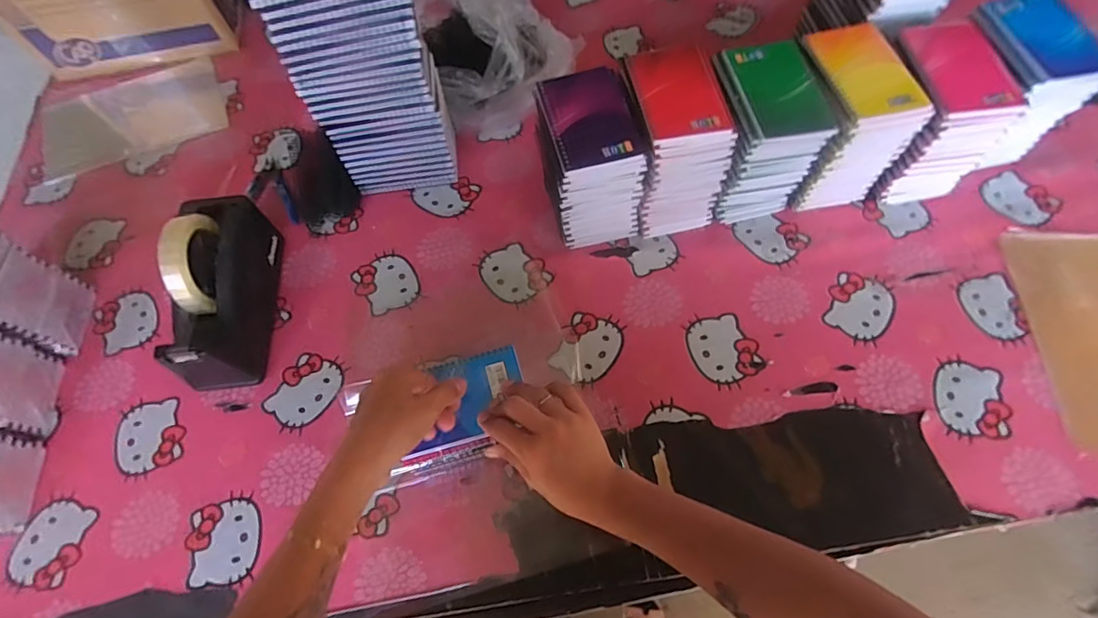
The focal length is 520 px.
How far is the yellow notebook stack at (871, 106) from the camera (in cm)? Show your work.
Opposite edges: (861, 23), (859, 200)
True size ≈ 20.6 cm
Size in pixels = √((861 - 859)² + (200 - 23)²) = 177 px
Depth = focal length · true size / size in pixels = 520 · 20.6 / 177 = 60.5 cm
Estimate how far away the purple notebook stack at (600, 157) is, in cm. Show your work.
Opposite edges: (580, 71), (612, 241)
True size ≈ 20.0 cm
Size in pixels = √((612 - 580)² + (241 - 71)²) = 173 px
Depth = focal length · true size / size in pixels = 520 · 20.0 / 173 = 60.1 cm
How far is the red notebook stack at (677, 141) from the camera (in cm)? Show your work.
Opposite edges: (675, 47), (692, 229)
True size ≈ 21.4 cm
Size in pixels = √((692 - 675)² + (229 - 47)²) = 183 px
Depth = focal length · true size / size in pixels = 520 · 21.4 / 183 = 60.8 cm
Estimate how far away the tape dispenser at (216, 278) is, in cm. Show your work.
Opposite edges: (223, 197), (215, 389)
True size ≈ 21.1 cm
Size in pixels = √((223 - 215)² + (389 - 197)²) = 192 px
Depth = focal length · true size / size in pixels = 520 · 21.1 / 192 = 57.1 cm
